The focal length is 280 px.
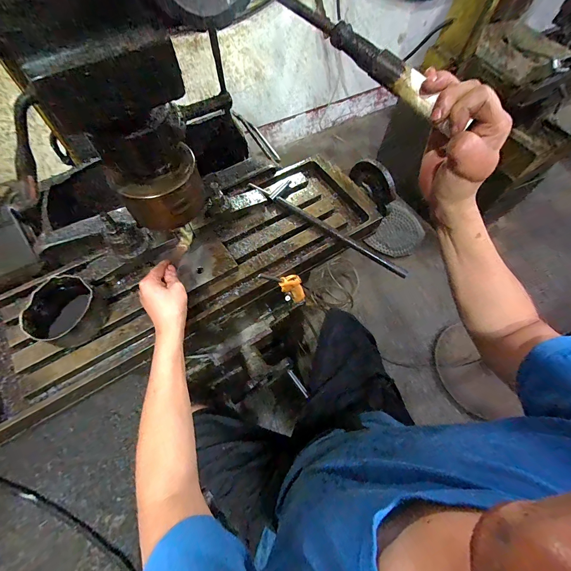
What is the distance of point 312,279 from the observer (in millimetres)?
1517

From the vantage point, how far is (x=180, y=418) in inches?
14.03

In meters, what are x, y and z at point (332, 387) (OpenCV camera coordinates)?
(0.102, 0.223, 0.621)

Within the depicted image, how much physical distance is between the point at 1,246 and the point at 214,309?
1292 mm

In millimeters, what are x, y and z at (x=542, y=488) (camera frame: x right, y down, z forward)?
(172, 136, 191)

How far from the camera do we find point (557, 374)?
0.891 feet

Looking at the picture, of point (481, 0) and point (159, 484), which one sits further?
point (481, 0)

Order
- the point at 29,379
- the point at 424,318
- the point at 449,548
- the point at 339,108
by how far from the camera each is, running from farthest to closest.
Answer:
the point at 339,108, the point at 424,318, the point at 29,379, the point at 449,548

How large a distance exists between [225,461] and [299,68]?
6.475 feet

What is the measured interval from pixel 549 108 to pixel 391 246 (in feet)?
2.742

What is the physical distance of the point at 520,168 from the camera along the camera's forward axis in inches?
50.99

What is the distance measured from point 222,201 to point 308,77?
163.5 cm

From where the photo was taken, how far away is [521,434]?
24.3cm

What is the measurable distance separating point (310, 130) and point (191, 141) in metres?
1.664

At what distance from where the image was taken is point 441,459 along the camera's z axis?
0.828 feet

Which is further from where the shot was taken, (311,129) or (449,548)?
(311,129)

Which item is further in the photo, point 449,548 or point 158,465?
point 158,465

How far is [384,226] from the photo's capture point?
1.653 meters

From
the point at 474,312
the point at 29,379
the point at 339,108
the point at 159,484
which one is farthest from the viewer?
the point at 339,108

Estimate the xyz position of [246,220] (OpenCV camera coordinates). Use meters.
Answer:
(-0.083, -0.137, 0.601)

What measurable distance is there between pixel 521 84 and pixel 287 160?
149.1cm

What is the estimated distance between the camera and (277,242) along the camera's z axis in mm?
592

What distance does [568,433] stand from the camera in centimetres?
22.2
